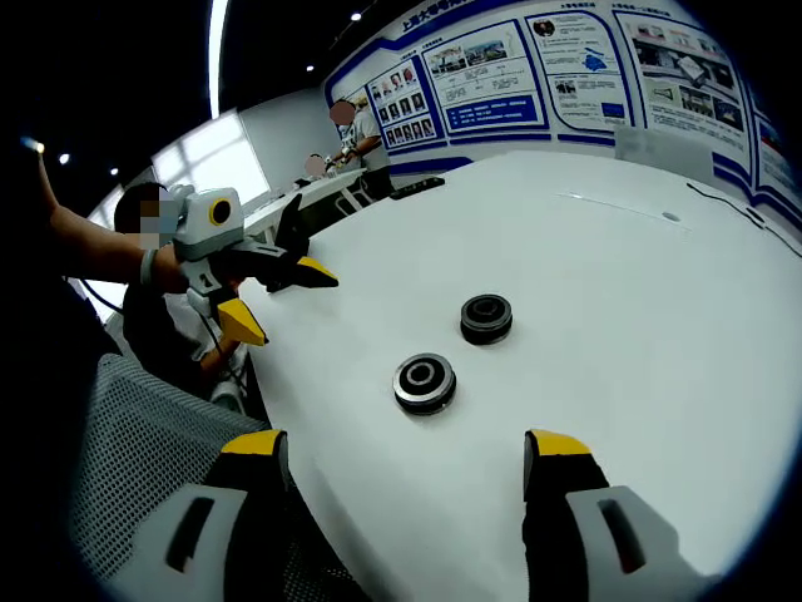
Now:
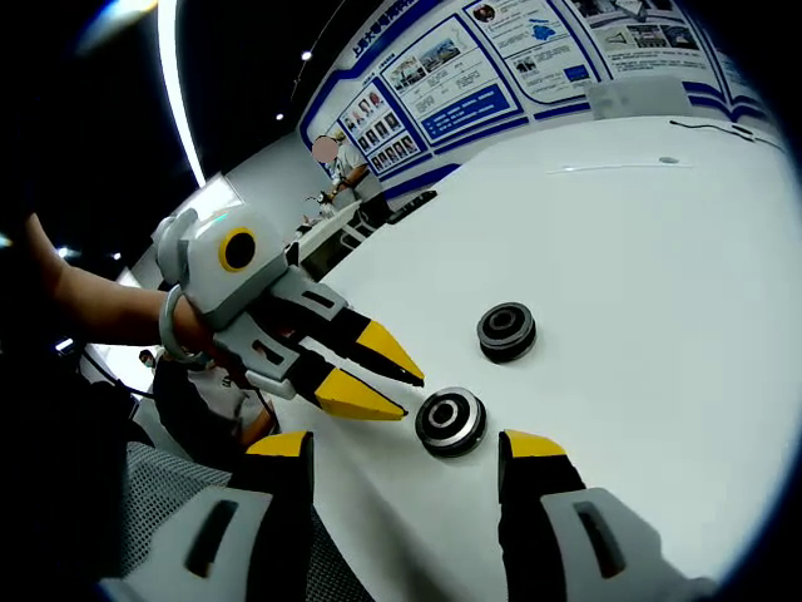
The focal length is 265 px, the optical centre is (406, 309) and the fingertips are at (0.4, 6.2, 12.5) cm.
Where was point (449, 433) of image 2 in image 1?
[422, 391]
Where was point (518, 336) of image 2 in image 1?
[496, 324]
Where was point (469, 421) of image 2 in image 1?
[442, 385]
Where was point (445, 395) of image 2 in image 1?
[425, 359]
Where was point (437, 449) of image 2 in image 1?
[409, 403]
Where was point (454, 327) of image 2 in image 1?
[435, 305]
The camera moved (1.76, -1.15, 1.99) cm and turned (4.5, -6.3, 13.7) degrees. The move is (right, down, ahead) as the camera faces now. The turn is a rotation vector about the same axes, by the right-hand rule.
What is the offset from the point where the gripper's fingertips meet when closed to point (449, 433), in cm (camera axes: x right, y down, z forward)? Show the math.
Match in image 1: (422, 391)
Lens distortion: too large to triangulate
Depth ≈ 13.4 cm
Right of the camera ≈ 2.4 cm
Down from the camera ≈ 6.9 cm
Offset = (right, down, depth) - fingertips = (2.4, 6.9, 13.4) - (0.4, 6.2, 12.5) = (2.0, 0.7, 0.9) cm
Between the fingers? maybe
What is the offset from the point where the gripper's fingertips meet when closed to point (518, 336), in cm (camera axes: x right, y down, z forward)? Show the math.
Match in image 1: (496, 324)
Lens distortion: too large to triangulate
Depth ≈ 16.1 cm
Right of the camera ≈ 7.3 cm
Down from the camera ≈ 1.8 cm
Offset = (right, down, depth) - fingertips = (7.3, 1.8, 16.1) - (0.4, 6.2, 12.5) = (6.9, -4.4, 3.6) cm
Between the fingers? no
